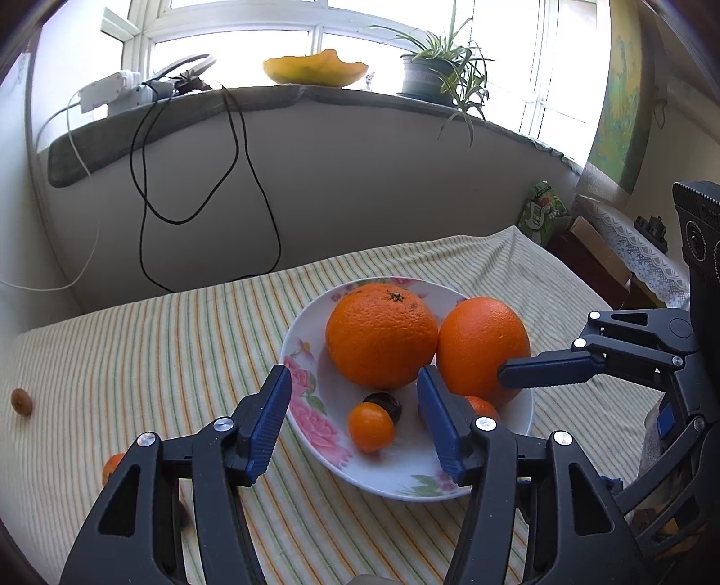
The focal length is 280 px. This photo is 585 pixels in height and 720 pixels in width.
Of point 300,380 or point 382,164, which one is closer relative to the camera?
point 300,380

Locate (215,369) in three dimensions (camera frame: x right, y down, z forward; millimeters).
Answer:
(-104, 53, 184)

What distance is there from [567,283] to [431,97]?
0.43m

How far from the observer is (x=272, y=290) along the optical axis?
0.26 meters

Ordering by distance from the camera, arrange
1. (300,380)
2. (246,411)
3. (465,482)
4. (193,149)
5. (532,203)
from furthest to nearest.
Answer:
(532,203) > (193,149) > (300,380) > (246,411) > (465,482)

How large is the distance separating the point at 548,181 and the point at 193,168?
99.3cm

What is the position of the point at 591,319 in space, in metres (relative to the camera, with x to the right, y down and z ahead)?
(0.139, 0.012, 0.118)

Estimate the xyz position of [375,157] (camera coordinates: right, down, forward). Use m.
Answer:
(0.037, -0.251, 0.447)

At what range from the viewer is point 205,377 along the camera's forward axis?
6.97 inches

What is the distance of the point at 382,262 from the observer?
312 mm

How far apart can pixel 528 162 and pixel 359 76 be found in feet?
1.84

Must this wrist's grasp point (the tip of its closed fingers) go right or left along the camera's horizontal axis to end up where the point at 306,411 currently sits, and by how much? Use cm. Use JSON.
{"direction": "left", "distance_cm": 2.7}

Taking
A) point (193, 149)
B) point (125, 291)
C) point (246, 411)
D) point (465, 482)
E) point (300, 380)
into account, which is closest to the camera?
point (465, 482)

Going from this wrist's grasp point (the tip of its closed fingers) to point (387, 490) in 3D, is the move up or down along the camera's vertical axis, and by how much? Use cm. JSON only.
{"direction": "down", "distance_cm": 5.8}

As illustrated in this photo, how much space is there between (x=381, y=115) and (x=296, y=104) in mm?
150

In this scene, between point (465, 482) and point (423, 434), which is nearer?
point (465, 482)

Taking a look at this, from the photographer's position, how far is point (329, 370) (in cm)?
18.2

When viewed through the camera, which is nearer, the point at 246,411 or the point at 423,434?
the point at 246,411

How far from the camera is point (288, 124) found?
34.6 centimetres

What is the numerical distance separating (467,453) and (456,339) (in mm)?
95

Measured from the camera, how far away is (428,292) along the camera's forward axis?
0.23 metres

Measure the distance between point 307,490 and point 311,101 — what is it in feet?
1.50

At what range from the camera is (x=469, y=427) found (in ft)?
0.25

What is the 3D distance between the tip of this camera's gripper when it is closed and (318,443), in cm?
4.4

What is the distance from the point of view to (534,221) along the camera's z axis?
2.345 feet

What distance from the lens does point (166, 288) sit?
0.40 m

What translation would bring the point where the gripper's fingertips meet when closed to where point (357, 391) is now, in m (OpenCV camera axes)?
(0.003, 0.028, 0.049)
